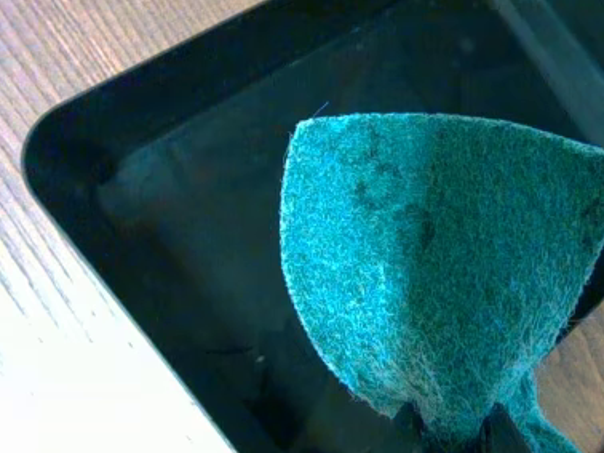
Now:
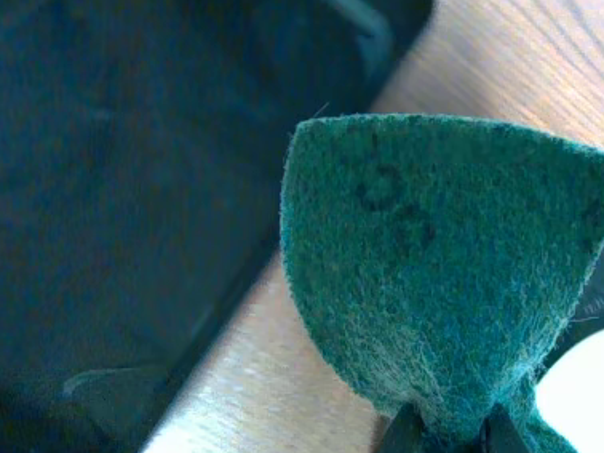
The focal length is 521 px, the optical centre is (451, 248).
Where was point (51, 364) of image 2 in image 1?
[316, 379]
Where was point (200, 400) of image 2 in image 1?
out of view
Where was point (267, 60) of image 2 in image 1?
hidden
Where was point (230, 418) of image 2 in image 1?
out of view
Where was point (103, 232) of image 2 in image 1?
hidden
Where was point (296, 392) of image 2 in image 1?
out of view
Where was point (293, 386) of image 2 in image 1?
out of view
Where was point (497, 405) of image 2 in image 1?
on the gripper
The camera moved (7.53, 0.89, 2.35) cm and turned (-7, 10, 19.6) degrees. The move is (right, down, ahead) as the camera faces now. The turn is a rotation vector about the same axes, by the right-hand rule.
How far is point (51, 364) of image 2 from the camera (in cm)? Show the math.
Match in image 1: (316, 379)
Lens distortion: small
Without the rotation = (316, 379) rotated by (7, -10, -19.6) degrees = (264, 373)
Disparity in x = 264 - 51 = 213 px
Pixels from centre = 264 - 451 = -187 px
Depth = (focal length * move right - pixels from centre * move ahead) / disparity = (521 * 7.53 - (-187) * 2.35) / 213 = (3923.13 - (-439.45)) / 213 = 4362.58 / 213 = 20.5 cm
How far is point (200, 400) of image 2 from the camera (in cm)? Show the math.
Match in image 1: out of view, so can't triangulate
Depth ~ 21.8 cm
